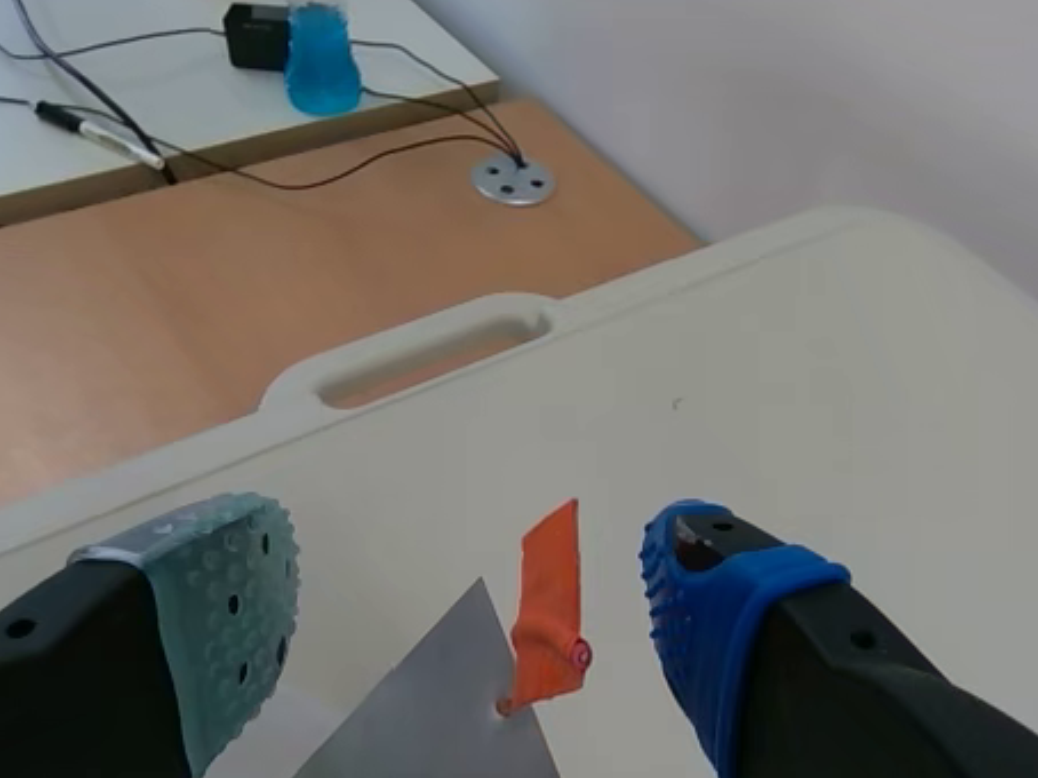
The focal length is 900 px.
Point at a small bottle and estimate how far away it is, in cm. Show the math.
Location: (323, 81)
Edge pixels: (290, 41), (347, 40)
Size in the image = √((347 − 290)² + (41 − 40)²) = 57 px
Real size ≈ 5.0 cm
Depth = focal length × real size / size in the image = 900 × 5.0 / 57 = 78.9 cm
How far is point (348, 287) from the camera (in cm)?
69.2
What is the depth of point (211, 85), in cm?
82.0
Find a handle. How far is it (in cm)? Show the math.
Location: (426, 348)
Edge pixels: (261, 408), (557, 304)
Size in the image = √((557 − 261)² + (408 − 304)²) = 314 px
Real size ≈ 12.8 cm
Depth = focal length × real size / size in the image = 900 × 12.8 / 314 = 36.7 cm
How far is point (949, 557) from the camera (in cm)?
32.3
